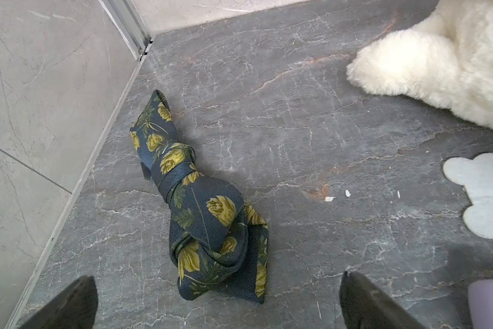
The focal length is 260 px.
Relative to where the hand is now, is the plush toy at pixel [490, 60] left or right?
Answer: Right
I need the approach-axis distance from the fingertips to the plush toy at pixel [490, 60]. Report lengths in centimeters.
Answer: Roughly 9.2 cm
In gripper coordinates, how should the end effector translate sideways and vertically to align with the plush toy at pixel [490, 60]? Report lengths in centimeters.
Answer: Right by 15.9 cm, up by 6.3 cm
